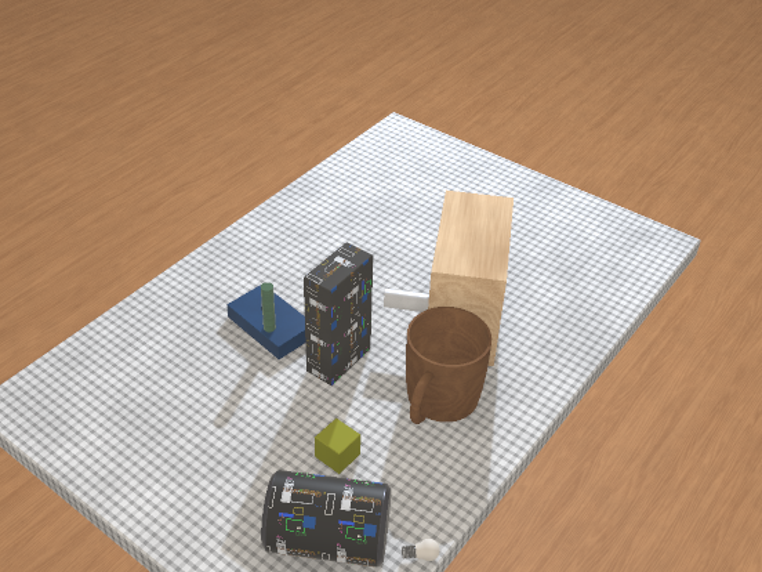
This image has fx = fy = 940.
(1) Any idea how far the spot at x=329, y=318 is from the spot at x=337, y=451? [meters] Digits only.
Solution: 0.135
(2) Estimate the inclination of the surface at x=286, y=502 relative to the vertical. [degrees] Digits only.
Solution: 70
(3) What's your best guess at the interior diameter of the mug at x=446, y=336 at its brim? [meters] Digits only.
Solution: 0.082
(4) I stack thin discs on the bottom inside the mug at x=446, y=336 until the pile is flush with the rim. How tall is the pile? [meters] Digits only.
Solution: 0.086
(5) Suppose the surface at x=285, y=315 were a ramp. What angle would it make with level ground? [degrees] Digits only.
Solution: 0
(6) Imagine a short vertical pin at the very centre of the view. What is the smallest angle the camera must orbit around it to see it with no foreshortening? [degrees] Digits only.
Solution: 42
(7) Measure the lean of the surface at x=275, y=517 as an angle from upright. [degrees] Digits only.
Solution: 48
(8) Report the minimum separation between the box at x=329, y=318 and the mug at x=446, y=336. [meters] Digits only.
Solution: 0.059
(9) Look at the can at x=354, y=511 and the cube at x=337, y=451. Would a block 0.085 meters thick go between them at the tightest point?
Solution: No
